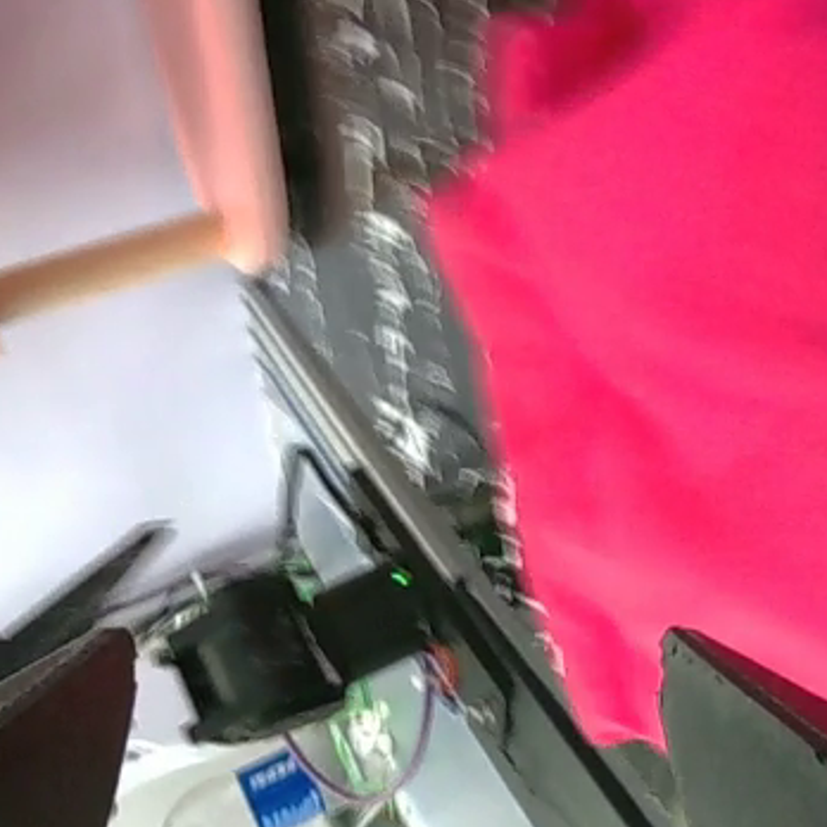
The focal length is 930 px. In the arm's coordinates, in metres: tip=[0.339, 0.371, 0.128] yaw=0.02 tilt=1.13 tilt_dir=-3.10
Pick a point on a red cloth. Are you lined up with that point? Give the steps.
Red cloth: at (785, 262)
Spot straight below the gripper: (818, 458)
Gap right in the image ≈ -0.021 m
Gap up in the image ≈ 0.029 m
Image right, in the arm's axes = (cos(yaw), sin(yaw)) = (cos(0.02), sin(0.02)) = (1.000, 0.020)
Image up, in the arm's axes = (-sin(yaw), cos(yaw)) = (-0.020, 1.000)
Move = gap right * image right + gap up * image up = -0.021 * (1.000, 0.020) + 0.029 * (-0.020, 1.000) = (-0.022, 0.029) m
New position = tip + move = (0.339, 0.371) + (-0.022, 0.029) = (0.317, 0.400) m
Distance to move = sqrt((-0.022)^2 + 0.029^2) = 0.036 m
Lined up (within 0.02 m)? 0.036 >= 0.02, so no
